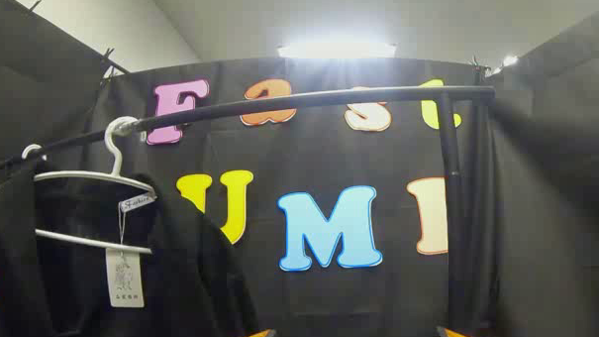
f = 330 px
Operator: Which is farther away in this picture, the spot at (156, 282) or the surface at (403, 214)?
Robot: the surface at (403, 214)
Operator: Find the distance between the surface at (282, 88) and the camera.
Robot: 50.2 inches
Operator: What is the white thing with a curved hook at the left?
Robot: It is a clothes hanger.
Operator: Estimate the distance that separates the surface at (403, 214) and the spot at (156, 282).
Robot: 32.3 inches
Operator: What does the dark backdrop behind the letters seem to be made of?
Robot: It seems to be made of black fabric.
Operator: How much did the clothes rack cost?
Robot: Can't tell from the photo.
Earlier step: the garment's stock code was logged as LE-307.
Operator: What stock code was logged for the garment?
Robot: LE-307
Operator: Could you estimate how far the surface at (187, 129) is from the camera?
Robot: 48.3 inches
